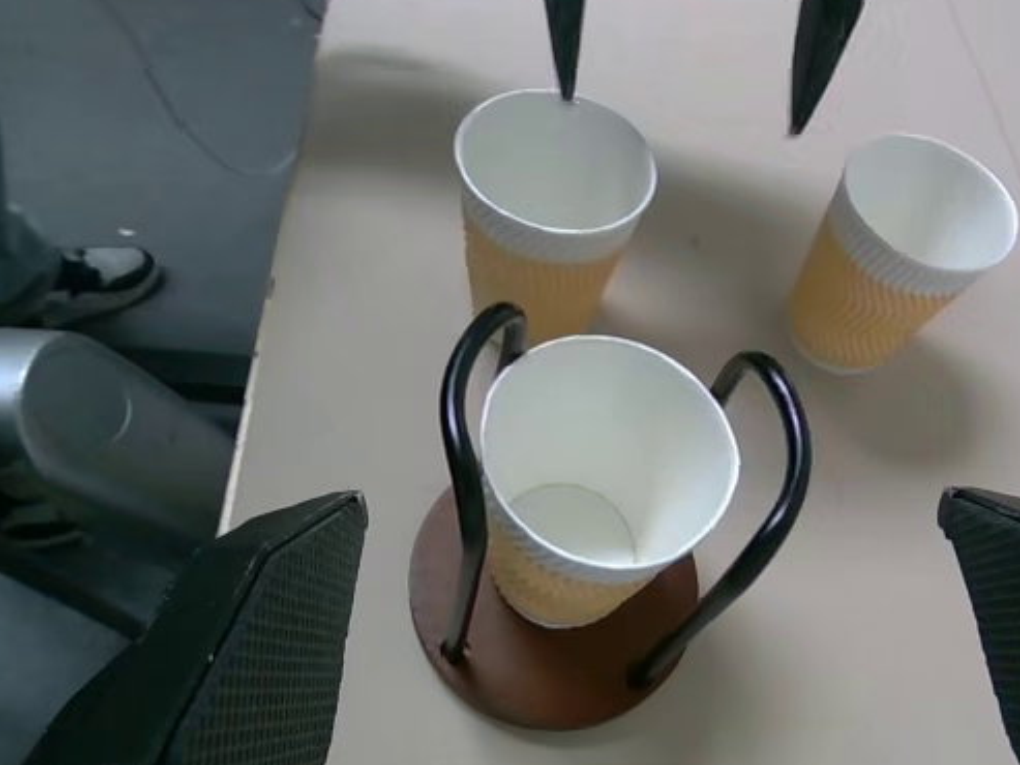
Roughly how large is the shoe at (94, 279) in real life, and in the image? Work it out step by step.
True size: about 14.5 cm
Opposite edges: (50, 293), (153, 262)
Size in pixels = sqrt((153 - 50)^2 + (293 - 262)^2) = 108 px
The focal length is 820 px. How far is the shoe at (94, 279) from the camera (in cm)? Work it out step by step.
Depth = focal length * true size / size in pixels = 820 * 14.5 / 108 = 110.1 cm
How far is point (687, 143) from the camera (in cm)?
42.1
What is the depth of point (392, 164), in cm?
38.5
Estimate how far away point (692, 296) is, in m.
0.374
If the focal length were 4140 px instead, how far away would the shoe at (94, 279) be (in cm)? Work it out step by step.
Depth = focal length * true size / size in pixels = 4140 * 14.5 / 108 = 555.8 cm
